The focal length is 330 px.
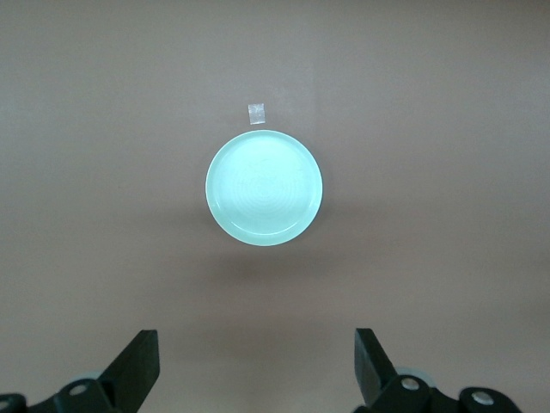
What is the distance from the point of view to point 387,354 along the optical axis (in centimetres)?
60.4

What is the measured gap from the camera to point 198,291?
0.574m

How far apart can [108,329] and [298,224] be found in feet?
1.258

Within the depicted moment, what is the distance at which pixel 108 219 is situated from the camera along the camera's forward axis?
0.546m

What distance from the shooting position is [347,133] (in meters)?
0.530

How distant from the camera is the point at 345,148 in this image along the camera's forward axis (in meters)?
0.534

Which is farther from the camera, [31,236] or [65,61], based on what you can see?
[31,236]

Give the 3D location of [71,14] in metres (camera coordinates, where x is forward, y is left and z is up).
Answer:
(0.487, 0.304, 0.289)

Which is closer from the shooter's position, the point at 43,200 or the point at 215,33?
the point at 215,33

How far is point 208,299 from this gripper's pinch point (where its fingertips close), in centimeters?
43.7

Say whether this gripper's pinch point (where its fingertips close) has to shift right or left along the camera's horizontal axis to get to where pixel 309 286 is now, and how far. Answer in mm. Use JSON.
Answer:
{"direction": "right", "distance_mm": 66}

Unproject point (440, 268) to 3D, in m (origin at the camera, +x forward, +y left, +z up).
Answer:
(0.575, -0.282, -0.100)

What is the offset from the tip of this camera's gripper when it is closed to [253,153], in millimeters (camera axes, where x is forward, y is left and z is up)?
(367, 29, 152)

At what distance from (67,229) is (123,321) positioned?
0.603 feet

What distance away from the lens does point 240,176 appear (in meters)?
0.538

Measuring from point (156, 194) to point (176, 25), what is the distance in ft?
0.846

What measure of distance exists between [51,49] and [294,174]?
0.411m

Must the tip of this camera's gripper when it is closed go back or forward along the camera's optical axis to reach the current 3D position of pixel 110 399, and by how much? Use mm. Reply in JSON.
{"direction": "back", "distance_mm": 55}

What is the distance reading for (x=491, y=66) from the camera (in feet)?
1.685

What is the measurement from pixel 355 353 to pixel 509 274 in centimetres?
57.0

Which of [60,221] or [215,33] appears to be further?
[60,221]

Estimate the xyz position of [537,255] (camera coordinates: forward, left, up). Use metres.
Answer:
(0.573, -0.451, -0.079)

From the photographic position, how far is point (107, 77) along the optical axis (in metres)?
0.505

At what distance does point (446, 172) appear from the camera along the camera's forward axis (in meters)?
0.542

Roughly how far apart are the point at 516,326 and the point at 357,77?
1.730 ft
